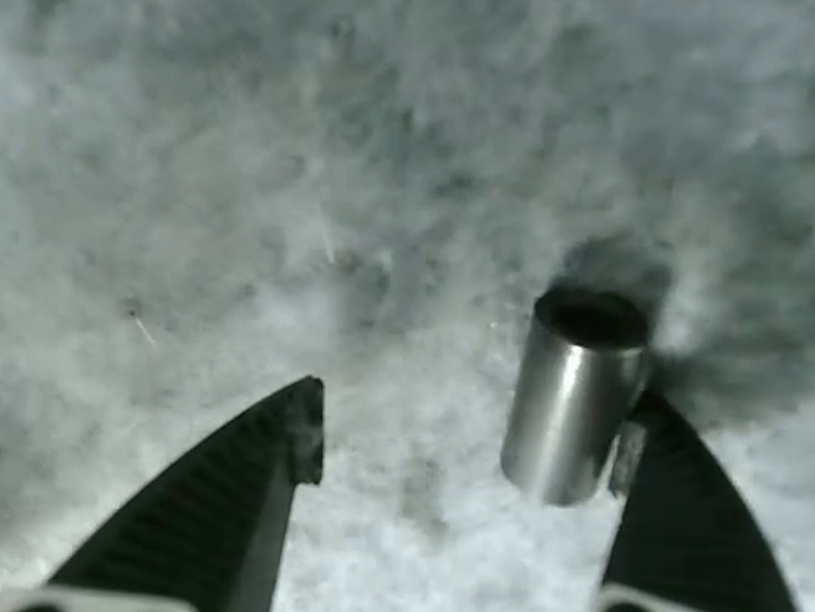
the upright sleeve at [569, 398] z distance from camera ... 10.5 cm
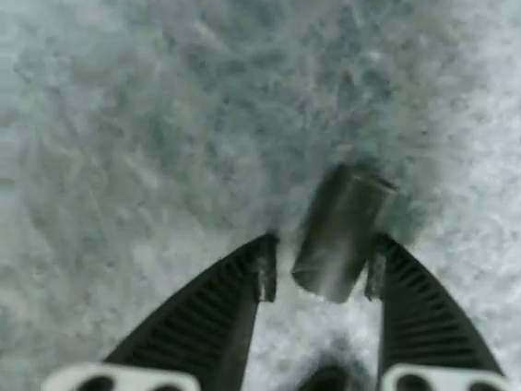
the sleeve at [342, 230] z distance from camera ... 11.5 cm
